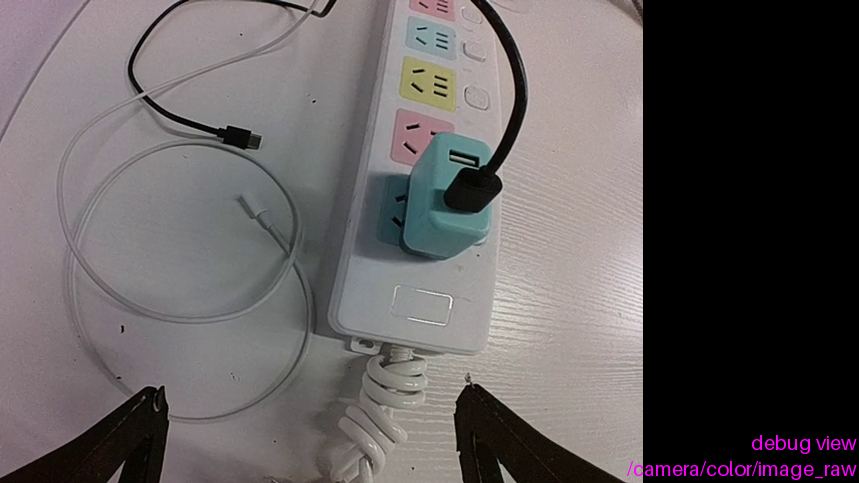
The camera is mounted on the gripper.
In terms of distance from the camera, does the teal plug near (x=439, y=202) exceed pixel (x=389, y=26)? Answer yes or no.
no
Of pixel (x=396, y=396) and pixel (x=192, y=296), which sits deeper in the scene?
pixel (x=192, y=296)
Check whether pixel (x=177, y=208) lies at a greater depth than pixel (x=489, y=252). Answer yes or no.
yes
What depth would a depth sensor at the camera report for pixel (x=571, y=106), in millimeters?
219
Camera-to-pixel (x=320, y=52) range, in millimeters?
218
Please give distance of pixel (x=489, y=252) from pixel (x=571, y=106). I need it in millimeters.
190
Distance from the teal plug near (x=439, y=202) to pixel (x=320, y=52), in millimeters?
163
